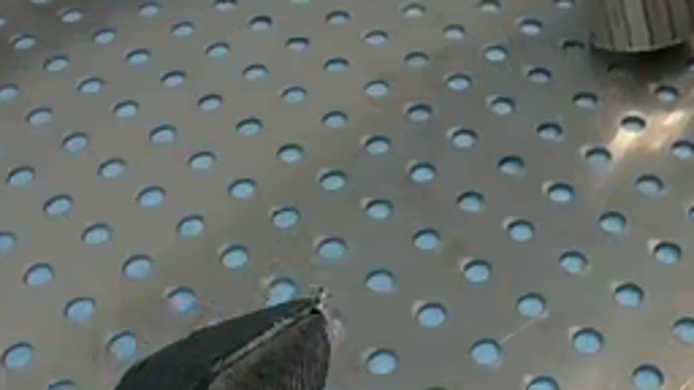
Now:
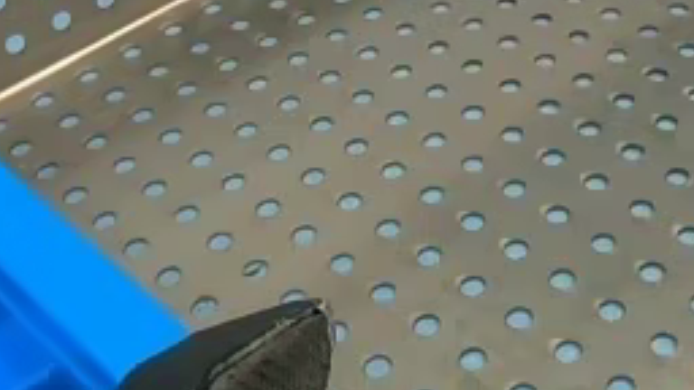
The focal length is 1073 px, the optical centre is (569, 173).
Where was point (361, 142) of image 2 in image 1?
[99, 175]
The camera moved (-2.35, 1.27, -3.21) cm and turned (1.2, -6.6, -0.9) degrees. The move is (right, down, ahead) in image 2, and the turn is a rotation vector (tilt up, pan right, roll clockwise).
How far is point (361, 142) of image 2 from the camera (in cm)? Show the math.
Match in image 1: (99, 175)
Lens distortion: small
With the camera's turn undone = (99, 175) rotated by (-1.2, 6.6, 0.9) degrees = (240, 191)
Disparity in x = 240 - 361 = -121 px
Pixels from centre = 240 - 569 = -329 px
Depth = (focal length * move right - pixels from centre * move ahead) / disparity = (1073 * (-2.35) - (-329) * (-3.21)) / (-121) = (-2521.55 - 1056.09) / (-121) = -3577.64 / (-121) = 29.6 cm
